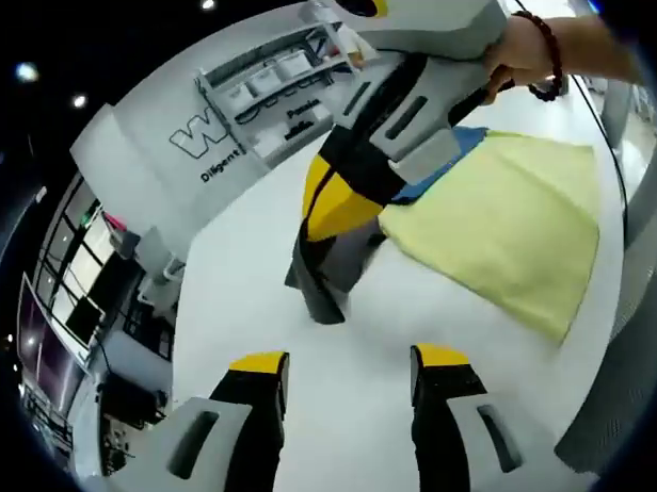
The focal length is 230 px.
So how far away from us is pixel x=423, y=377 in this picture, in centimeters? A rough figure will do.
~7 centimeters
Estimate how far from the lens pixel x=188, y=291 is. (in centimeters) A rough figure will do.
~53 centimeters
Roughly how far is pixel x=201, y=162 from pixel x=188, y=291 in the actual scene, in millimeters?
~2238 millimeters
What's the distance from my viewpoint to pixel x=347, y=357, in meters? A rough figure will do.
~0.20 meters
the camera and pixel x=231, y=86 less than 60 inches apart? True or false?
false
